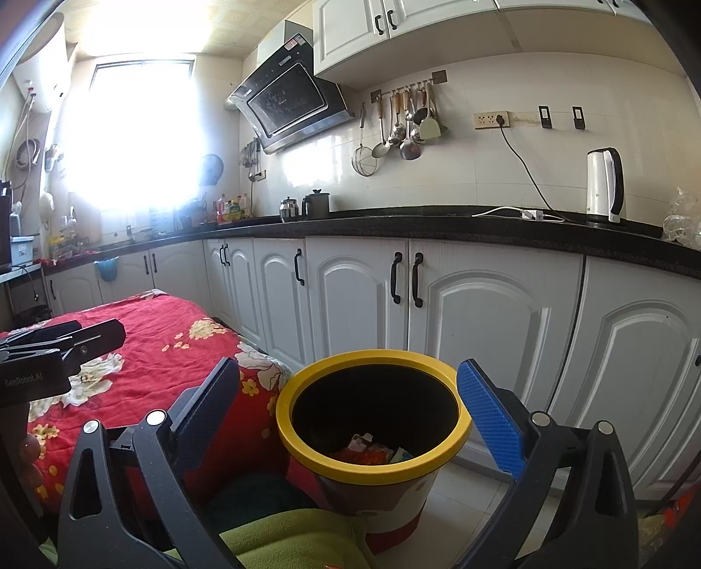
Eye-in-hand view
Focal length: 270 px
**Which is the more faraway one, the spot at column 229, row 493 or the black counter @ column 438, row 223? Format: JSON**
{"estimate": "black counter @ column 438, row 223"}

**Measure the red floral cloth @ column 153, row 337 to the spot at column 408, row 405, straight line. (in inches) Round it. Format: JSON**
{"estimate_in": 20}

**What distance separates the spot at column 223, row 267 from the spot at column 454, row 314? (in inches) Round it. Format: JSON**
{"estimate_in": 54}

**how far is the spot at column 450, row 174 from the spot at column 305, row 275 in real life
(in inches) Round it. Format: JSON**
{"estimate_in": 29}

